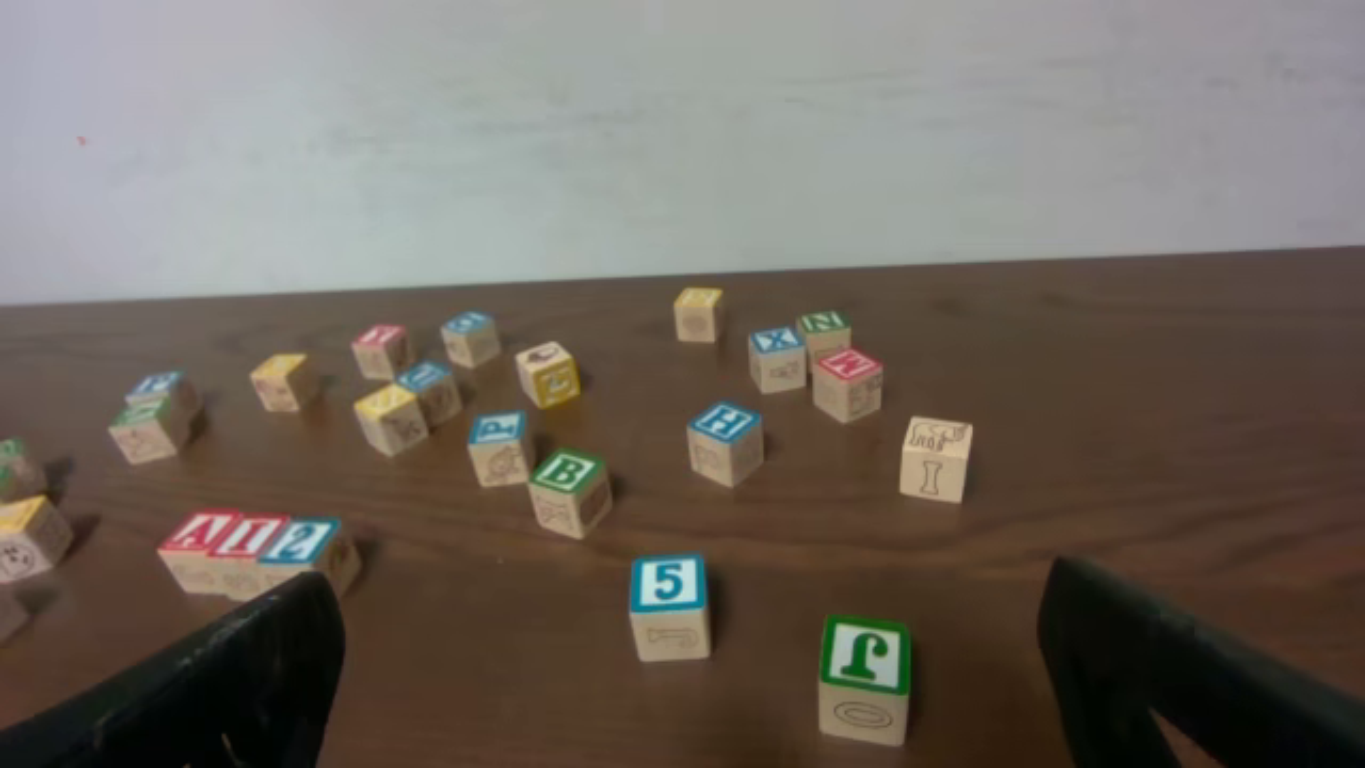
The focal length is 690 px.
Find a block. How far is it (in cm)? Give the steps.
Location: (864, 649)
Endpoints: (819, 677), (908, 684)
Size in pixels = sqrt((908 - 819)^2 + (684 - 677)^2) = 89 px
Real size ≈ 2.9 cm
Distance from the camera = focal length * real size / size in pixels = 690 * 2.9 / 89 = 22.5 cm
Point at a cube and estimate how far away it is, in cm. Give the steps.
Location: (935, 449)
Endpoints: (929, 497), (940, 421)
Size in pixels = sqrt((940 - 929)^2 + (497 - 421)^2) = 77 px
Real size ≈ 3.8 cm
Distance from the camera = focal length * real size / size in pixels = 690 * 3.8 / 77 = 34.1 cm
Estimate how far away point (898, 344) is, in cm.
47.5
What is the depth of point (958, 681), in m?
0.260
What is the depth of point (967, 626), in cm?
28.0
